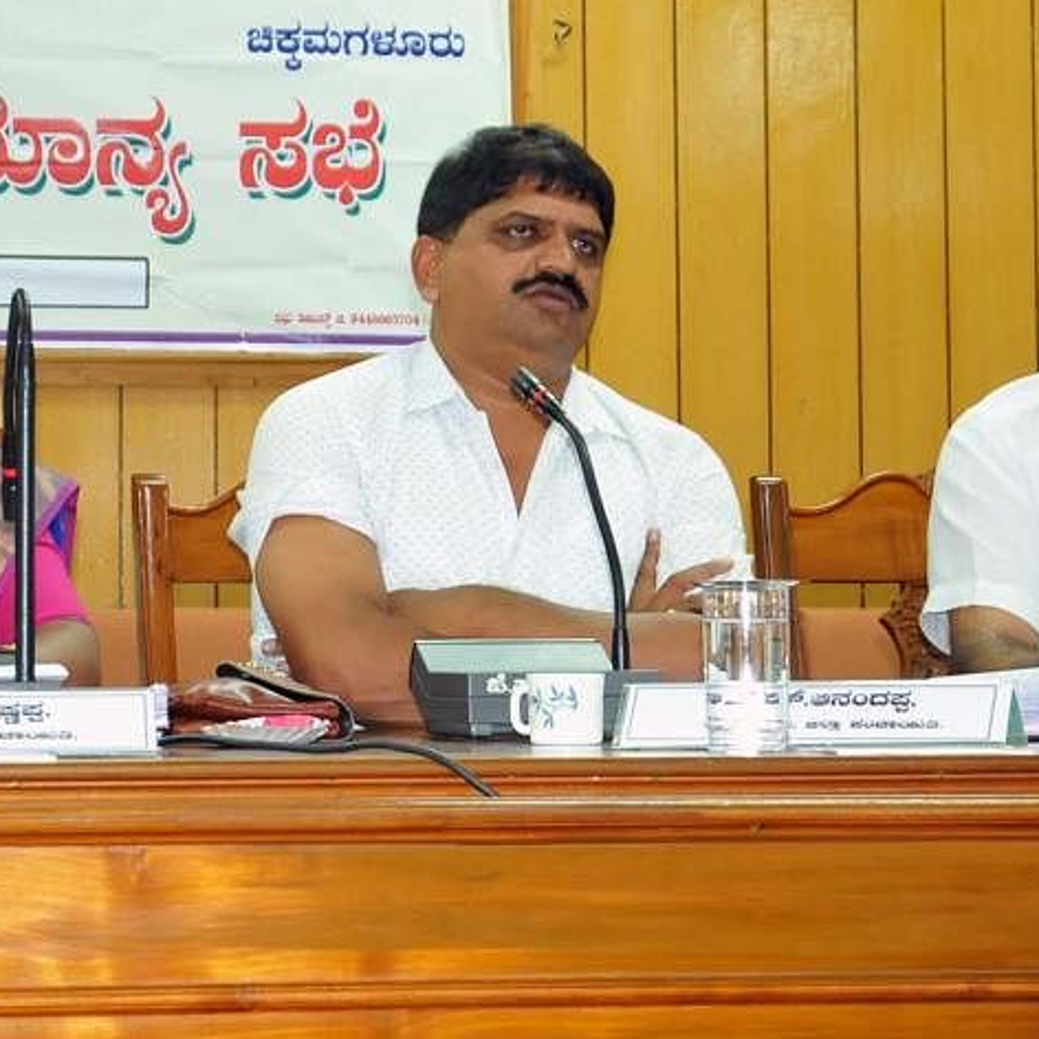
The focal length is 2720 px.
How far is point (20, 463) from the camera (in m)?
2.07
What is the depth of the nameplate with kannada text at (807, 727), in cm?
200.2
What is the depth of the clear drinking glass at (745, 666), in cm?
203.7
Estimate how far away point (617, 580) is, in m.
2.29
